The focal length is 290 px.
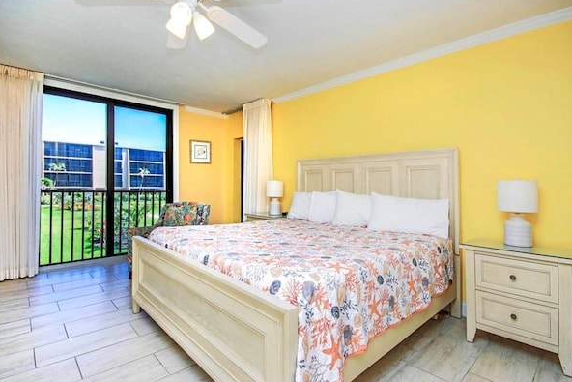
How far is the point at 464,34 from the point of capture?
2.58m

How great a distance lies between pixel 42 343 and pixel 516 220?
3612 mm

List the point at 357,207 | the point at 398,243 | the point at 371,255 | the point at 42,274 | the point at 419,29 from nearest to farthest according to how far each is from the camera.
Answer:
the point at 371,255 < the point at 398,243 < the point at 419,29 < the point at 357,207 < the point at 42,274

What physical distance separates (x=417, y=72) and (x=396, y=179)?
1121mm

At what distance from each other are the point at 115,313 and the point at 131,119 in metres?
3.12

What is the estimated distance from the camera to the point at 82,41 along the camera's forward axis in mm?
2714

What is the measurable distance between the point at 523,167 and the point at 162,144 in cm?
480

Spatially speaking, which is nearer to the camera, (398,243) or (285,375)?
(285,375)

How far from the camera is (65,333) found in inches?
87.0

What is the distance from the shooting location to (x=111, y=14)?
2286 millimetres

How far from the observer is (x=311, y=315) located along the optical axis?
121 cm

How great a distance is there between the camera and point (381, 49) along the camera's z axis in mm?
2881

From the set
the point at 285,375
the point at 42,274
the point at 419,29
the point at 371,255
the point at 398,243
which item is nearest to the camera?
the point at 285,375

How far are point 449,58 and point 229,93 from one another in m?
2.83

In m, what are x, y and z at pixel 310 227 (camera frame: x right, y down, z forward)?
(0.25, 0.38, 2.96)

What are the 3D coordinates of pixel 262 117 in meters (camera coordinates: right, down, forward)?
(-0.38, -1.15, 4.55)

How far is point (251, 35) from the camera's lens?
2.17 metres

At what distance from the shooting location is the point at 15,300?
279 centimetres

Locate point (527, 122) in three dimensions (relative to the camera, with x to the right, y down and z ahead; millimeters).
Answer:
(1954, -555, 2369)

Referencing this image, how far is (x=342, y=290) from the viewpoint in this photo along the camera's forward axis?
1365 millimetres

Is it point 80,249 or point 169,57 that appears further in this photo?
point 80,249

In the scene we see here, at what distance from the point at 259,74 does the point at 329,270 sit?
9.43ft
